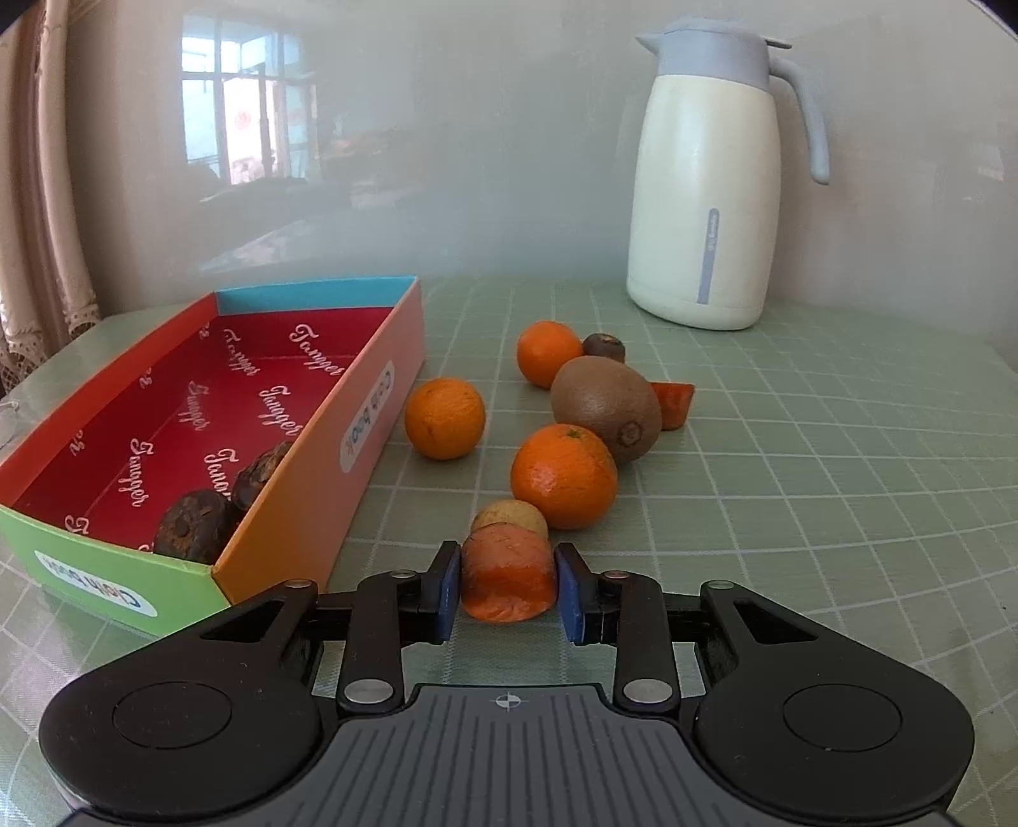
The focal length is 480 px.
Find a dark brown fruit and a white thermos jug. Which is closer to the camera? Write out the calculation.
Dark brown fruit: at (599, 394), depth ≈ 19.7 cm
White thermos jug: at (708, 165), depth ≈ 28.7 cm
Comparison: 19.7 < 28.7
Answer: dark brown fruit
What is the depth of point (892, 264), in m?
0.40
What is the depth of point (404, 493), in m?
0.20
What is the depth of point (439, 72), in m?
0.36
